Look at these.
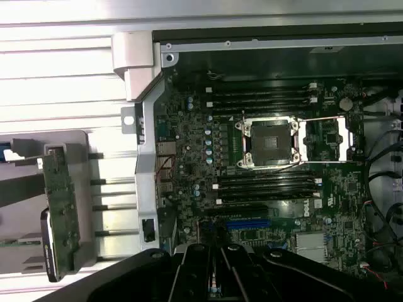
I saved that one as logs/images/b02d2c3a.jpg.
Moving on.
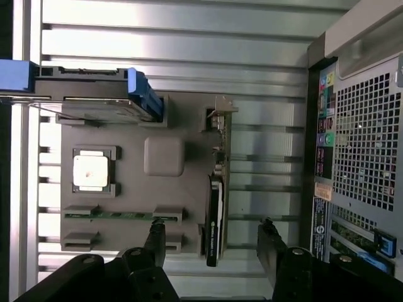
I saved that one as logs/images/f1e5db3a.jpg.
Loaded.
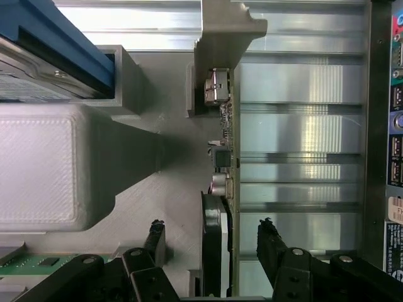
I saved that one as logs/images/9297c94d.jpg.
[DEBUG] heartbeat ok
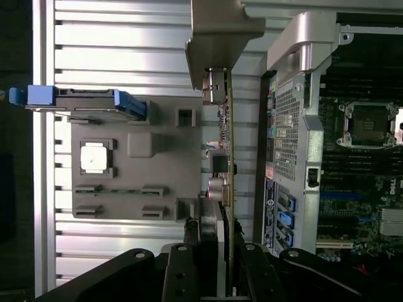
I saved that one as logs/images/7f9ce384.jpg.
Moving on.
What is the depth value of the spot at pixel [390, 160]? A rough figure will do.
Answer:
16 inches.
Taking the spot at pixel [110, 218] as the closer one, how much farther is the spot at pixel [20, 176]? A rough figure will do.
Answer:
33 inches.
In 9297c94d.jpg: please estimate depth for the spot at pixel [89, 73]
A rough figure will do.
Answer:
5 inches.
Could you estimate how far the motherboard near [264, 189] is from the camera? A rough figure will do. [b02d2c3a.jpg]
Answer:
14 inches.
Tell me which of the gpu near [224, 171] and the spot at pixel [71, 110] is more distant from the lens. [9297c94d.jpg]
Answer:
The gpu near [224, 171].
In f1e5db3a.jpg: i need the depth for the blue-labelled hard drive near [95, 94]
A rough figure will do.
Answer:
7 inches.
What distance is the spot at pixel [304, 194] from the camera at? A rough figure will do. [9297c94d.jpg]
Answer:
8 inches.
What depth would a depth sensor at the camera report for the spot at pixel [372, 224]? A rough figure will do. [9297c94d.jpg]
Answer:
7 inches.
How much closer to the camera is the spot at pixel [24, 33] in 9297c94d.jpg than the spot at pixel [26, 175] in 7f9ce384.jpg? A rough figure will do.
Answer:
47 inches.
